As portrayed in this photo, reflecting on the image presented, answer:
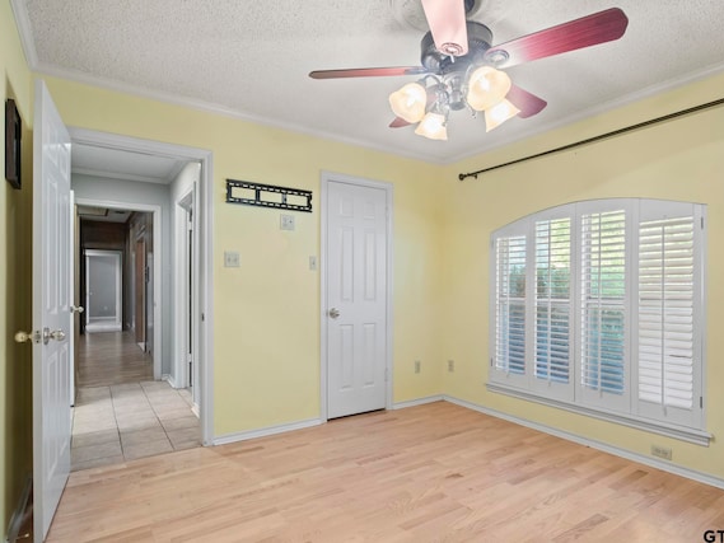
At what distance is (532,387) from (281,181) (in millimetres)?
2694

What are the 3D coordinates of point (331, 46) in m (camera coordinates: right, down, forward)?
(-0.17, -1.23, 2.30)

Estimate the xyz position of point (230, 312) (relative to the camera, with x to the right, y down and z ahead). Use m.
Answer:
(-1.00, 0.31, 3.20)

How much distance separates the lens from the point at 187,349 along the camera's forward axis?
15.7 feet

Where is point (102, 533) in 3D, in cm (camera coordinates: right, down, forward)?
(-125, 126, 202)

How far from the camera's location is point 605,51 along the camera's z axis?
7.69 ft

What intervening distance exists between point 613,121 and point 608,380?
185 cm

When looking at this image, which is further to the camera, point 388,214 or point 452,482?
point 388,214

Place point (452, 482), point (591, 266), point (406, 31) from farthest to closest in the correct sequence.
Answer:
point (591, 266)
point (452, 482)
point (406, 31)

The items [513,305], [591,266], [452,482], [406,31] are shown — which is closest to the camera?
[406,31]

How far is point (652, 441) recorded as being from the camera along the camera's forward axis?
9.05ft

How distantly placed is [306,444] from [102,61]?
2.86m

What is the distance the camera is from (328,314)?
3.68 metres

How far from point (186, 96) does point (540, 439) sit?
12.0ft

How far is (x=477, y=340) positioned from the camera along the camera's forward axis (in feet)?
13.2

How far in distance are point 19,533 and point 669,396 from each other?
12.2 feet

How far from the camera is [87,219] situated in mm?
9097

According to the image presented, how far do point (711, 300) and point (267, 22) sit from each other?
2.97m

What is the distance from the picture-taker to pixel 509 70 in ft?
8.48

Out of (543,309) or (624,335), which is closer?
(624,335)

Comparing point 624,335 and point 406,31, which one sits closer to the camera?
point 406,31

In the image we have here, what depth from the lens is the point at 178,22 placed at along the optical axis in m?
2.11

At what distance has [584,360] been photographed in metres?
3.14
